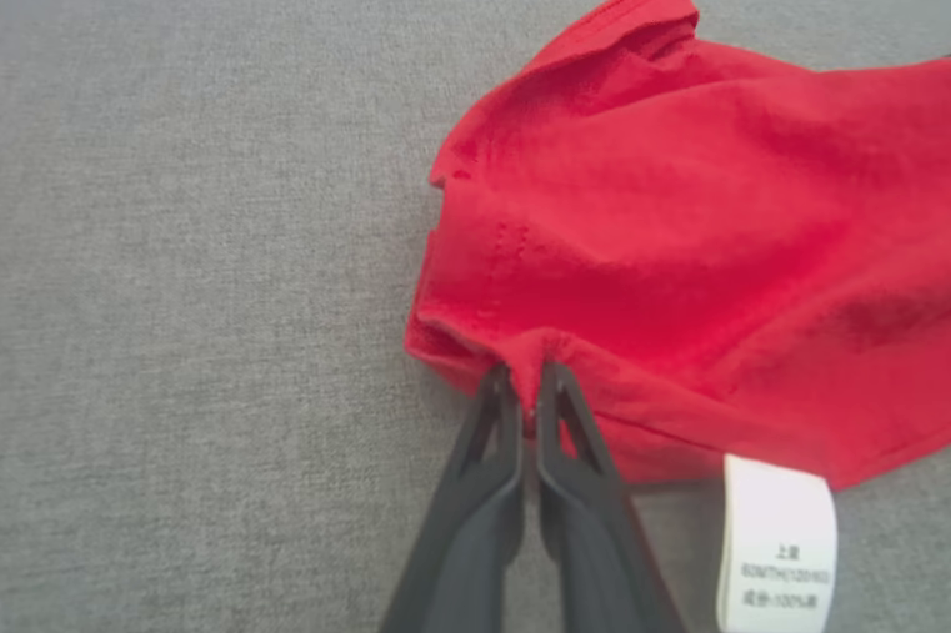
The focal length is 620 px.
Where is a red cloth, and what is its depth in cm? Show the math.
Pixel: (831, 261)
Edge pixels: (871, 476), (877, 69)
Size in the image = √((877 - 871)² + (476 - 69)²) = 407 px
Actual size ≈ 10.8 cm
Depth = focal length × actual size / size in the image = 620 × 10.8 / 407 = 16.5 cm
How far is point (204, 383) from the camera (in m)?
0.139
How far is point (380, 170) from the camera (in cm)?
18.5
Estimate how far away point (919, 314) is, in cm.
15.0
